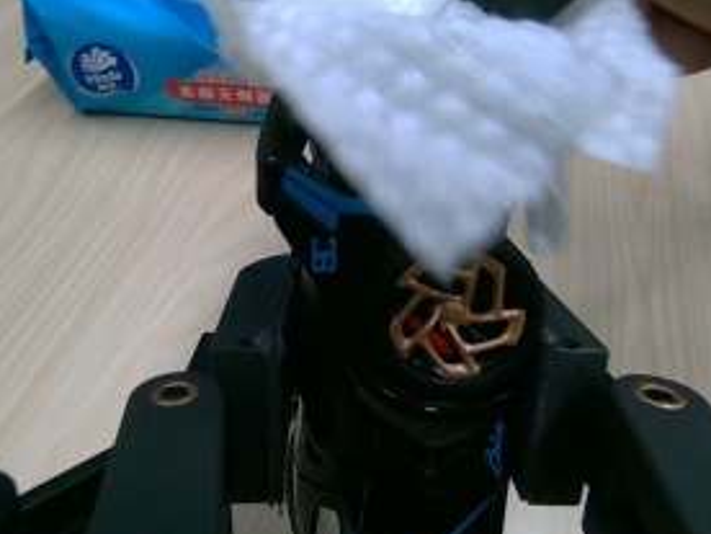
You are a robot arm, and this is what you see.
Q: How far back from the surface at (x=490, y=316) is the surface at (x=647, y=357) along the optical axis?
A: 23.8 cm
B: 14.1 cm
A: B
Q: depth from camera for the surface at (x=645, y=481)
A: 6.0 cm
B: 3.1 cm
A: A
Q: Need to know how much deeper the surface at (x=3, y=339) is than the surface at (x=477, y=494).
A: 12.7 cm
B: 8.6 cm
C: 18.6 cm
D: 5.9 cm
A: A
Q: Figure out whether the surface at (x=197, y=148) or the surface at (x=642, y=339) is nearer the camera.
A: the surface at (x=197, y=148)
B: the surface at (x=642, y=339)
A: B
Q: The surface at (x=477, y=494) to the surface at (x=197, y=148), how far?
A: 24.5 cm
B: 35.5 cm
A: A
